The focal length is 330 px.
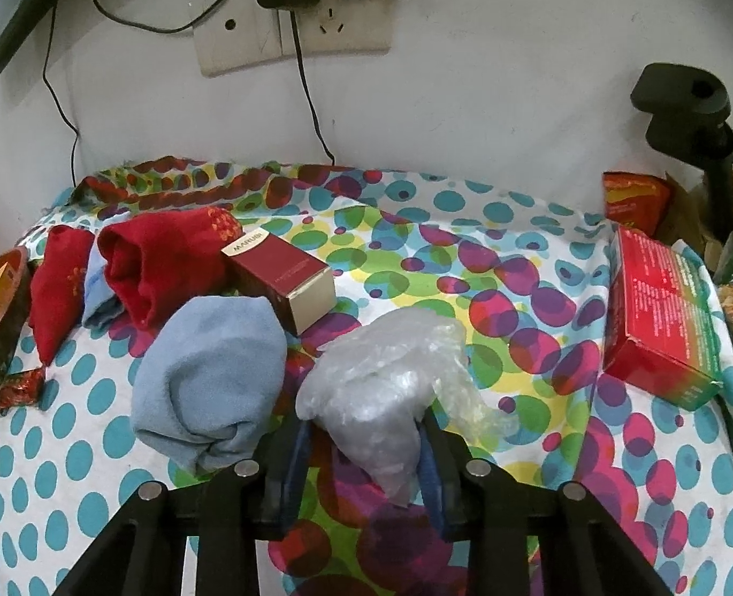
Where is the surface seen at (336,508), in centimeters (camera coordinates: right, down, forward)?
(-1.1, 7.5, 10.0)

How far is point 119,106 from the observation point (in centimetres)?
25.0

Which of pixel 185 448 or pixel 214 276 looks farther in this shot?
pixel 214 276

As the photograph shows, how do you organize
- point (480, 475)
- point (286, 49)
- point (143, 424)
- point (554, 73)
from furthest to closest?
point (286, 49), point (554, 73), point (143, 424), point (480, 475)

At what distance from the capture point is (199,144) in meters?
0.284

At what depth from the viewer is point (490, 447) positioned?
0.367 feet

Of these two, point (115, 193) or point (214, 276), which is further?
point (115, 193)

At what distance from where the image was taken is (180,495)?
6.3 centimetres

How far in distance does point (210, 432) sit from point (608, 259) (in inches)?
9.00

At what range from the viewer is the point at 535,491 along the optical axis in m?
0.066

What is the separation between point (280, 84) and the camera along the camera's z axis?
23.1 centimetres

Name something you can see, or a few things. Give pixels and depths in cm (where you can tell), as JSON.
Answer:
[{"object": "small red wrapper", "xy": [20, 389]}, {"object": "dark red carton", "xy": [282, 285], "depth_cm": 14.3}, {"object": "crumpled clear plastic bag", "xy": [383, 381]}, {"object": "folded blue cloth", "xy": [212, 376], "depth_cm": 10.4}, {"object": "wall socket", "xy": [344, 31]}, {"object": "flat red box", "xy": [662, 322]}]

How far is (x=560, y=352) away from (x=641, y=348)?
1.67 inches

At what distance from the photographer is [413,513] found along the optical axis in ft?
0.321

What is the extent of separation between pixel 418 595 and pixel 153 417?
11.0cm

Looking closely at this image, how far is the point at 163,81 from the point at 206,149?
0.095 meters

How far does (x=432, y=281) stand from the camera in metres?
0.175

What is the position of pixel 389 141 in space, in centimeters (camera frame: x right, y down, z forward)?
(2.0, -13.2, 25.4)
